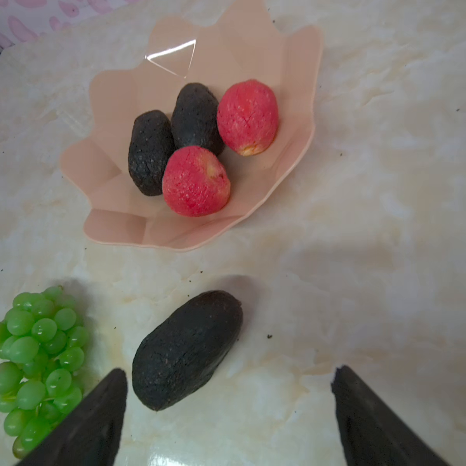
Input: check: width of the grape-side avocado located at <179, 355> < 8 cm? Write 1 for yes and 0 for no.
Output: 1
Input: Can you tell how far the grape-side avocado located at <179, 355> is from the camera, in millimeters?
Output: I'd say 175 mm.
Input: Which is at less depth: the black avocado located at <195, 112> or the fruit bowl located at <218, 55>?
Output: It's the black avocado.
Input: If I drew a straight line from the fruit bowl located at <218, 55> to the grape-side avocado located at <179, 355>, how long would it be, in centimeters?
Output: It comes to 28 cm.
